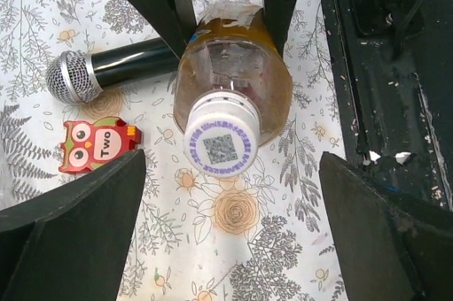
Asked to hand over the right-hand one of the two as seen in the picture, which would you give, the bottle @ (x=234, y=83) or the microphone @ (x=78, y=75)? the bottle
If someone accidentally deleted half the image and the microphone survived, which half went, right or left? right
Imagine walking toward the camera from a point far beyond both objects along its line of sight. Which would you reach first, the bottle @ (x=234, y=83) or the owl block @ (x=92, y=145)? the owl block
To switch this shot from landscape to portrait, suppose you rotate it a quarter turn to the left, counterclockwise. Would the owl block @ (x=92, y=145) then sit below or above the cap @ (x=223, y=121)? below
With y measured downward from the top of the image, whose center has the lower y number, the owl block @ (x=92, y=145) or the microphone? the microphone
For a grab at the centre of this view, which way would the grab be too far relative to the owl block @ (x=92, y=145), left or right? right
